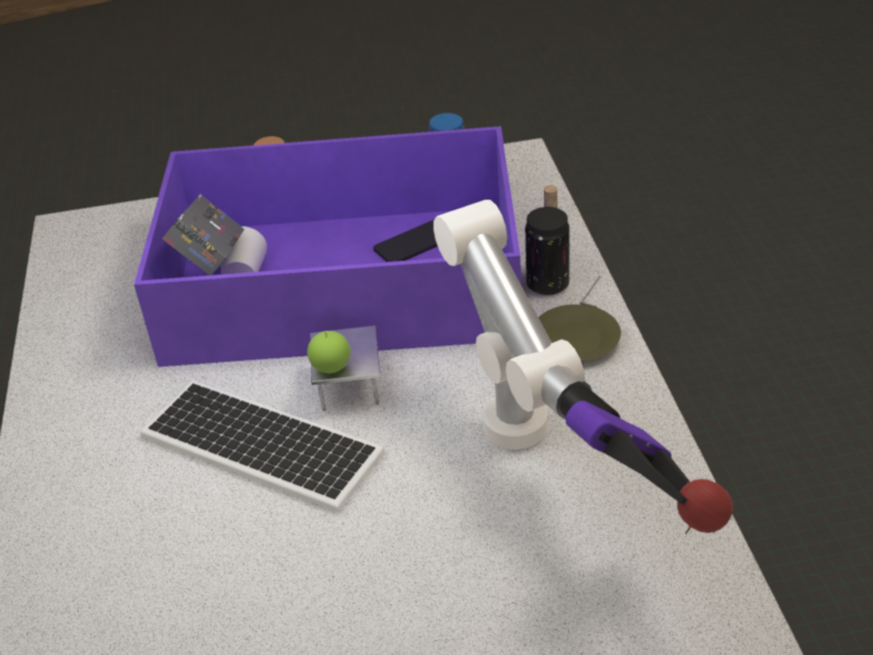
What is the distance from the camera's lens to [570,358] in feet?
4.977

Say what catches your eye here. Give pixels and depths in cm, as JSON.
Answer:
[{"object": "jar", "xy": [546, 250], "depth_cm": 192.2}, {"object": "phone", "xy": [407, 244], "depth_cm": 211.5}]

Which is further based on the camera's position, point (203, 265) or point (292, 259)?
point (292, 259)

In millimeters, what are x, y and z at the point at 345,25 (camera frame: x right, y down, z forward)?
(-360, -1188, 4592)

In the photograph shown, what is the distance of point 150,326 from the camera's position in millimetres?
1858

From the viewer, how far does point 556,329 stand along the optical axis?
1910 millimetres

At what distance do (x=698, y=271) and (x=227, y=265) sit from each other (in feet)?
5.324

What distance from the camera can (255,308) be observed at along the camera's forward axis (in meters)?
1.843

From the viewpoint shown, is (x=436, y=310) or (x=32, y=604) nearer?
(x=32, y=604)

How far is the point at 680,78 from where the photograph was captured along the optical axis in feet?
13.355

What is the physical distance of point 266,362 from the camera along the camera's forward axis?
190.3cm

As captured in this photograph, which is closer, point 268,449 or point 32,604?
point 32,604

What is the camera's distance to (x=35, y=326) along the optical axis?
202.1 cm

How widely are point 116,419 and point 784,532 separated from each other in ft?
4.720

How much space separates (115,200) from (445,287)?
2169mm

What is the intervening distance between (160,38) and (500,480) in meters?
3.462

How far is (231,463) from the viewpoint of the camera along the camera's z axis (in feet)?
5.607

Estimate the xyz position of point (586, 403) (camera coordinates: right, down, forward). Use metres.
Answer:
(0.178, 0.090, 1.386)
